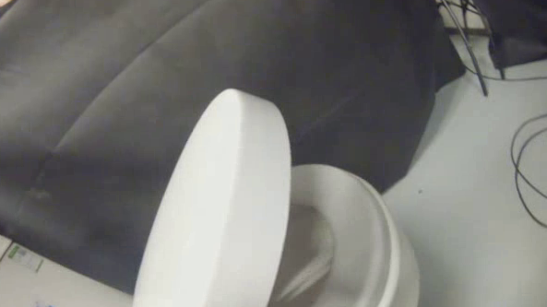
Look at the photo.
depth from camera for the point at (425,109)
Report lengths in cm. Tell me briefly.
That's 79.0 centimeters.

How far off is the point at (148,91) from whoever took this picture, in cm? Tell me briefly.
It's 55.7 centimeters away.

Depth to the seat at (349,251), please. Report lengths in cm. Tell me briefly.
I'd say 27.2 centimeters.

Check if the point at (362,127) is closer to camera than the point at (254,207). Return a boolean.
false

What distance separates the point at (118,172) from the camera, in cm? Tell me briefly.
Maybe 60.3 centimeters.

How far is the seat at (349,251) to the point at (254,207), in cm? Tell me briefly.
It comes to 17.9 centimeters.

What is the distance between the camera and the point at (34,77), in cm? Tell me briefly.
47.8 centimeters from the camera.

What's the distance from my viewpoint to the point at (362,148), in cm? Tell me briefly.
It's roughly 73.0 centimeters from the lens.

